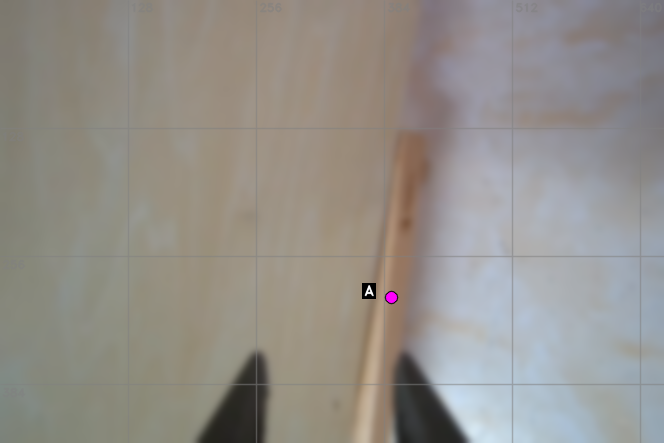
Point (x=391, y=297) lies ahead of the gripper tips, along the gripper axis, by 10.5 centimetres.
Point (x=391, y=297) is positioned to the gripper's right.
